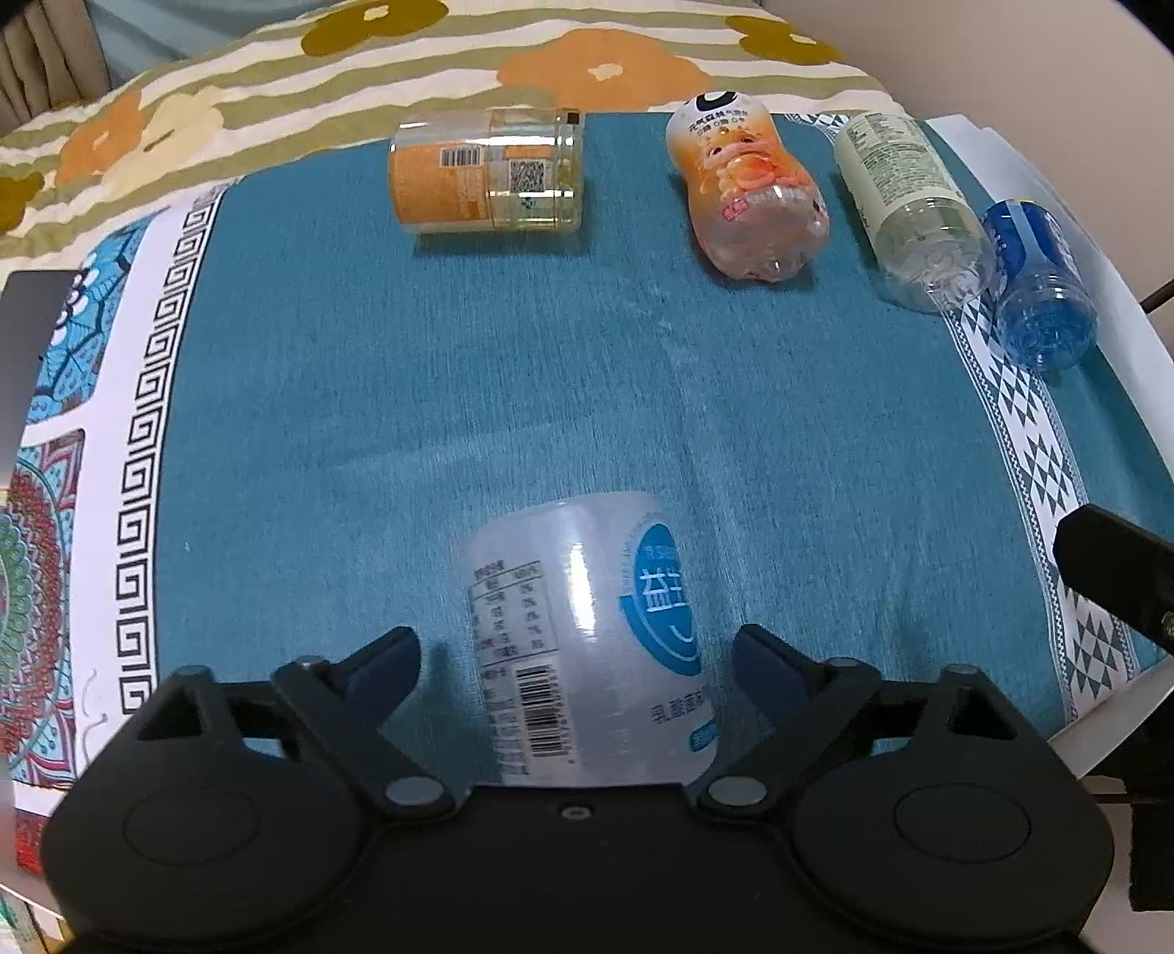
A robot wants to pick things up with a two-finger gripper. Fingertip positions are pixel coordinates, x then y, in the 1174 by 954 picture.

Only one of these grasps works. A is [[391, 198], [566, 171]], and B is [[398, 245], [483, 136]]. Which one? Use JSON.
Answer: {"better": "B", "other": "finger_hits_object"}

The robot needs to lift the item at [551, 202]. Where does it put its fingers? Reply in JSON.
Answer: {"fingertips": [[387, 200], [591, 199]]}

